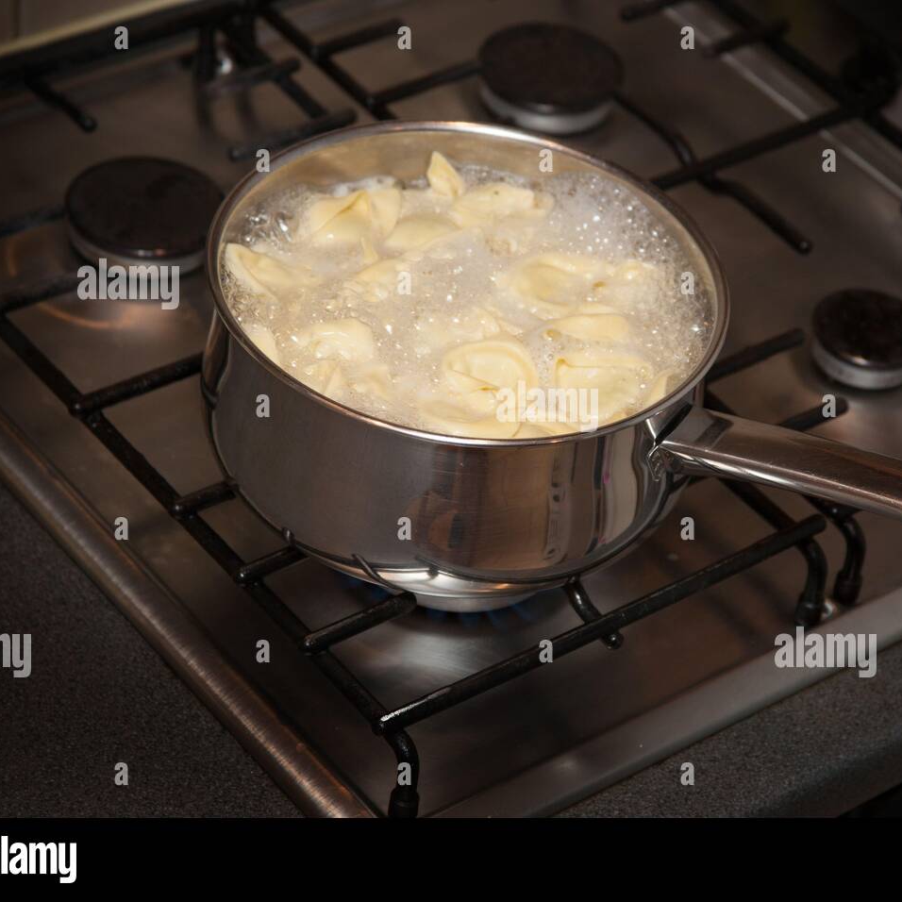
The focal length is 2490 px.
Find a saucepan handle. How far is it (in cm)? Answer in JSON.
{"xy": [886, 489], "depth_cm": 86.8}
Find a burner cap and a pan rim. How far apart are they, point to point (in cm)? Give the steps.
Burner cap: at (141, 212), depth: about 106.7 cm
Pan rim: at (497, 135), depth: about 98.3 cm
Gap across the image: about 15.5 cm
Depth gap = 106.7 - 98.3 = 8.4 cm
Total distance = sqrt(gap across the image^2 + depth gap^2) = sqrt(15.5^2 + 8.4^2) = 17.6 cm
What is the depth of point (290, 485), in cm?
87.9
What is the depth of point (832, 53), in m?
1.253
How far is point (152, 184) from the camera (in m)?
1.080
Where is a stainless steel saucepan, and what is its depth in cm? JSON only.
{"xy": [534, 484], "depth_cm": 85.5}
